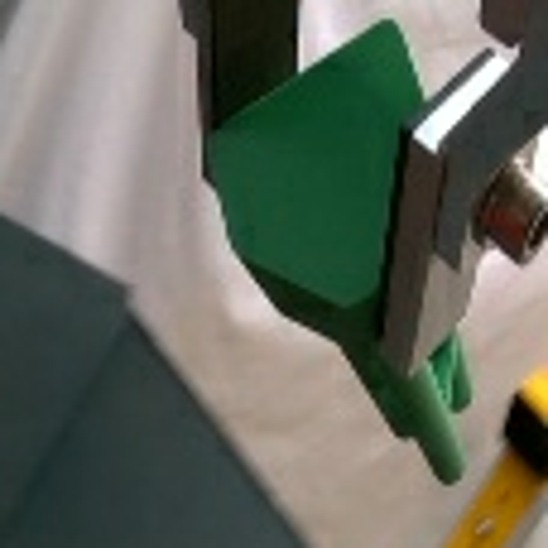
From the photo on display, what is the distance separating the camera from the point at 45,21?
3.090 feet

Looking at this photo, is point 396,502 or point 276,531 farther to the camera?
point 396,502

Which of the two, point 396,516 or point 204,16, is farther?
point 396,516

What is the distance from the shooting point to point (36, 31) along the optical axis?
947 millimetres

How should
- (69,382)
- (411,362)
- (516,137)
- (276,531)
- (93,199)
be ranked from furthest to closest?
1. (93,199)
2. (69,382)
3. (276,531)
4. (411,362)
5. (516,137)

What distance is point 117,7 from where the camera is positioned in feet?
2.871

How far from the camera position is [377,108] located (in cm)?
13.6

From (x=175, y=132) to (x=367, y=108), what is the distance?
2.171 ft

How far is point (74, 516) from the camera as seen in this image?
1.725ft

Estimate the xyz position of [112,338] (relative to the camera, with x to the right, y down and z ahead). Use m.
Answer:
(-0.134, 0.041, 0.628)

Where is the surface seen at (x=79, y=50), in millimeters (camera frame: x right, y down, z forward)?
(-226, -193, 901)

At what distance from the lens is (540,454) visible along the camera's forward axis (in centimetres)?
49.8

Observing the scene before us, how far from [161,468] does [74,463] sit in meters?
0.064

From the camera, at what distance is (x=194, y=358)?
2.285 ft

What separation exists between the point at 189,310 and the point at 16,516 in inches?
9.46

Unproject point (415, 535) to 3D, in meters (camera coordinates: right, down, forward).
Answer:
(0.114, 0.157, 0.589)

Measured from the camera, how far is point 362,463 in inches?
24.16

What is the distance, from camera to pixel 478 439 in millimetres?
571

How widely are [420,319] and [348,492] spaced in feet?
1.695

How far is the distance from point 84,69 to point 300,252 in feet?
2.648

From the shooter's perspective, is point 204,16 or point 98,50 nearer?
point 204,16

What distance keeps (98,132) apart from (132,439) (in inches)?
14.31

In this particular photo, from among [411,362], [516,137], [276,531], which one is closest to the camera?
[516,137]
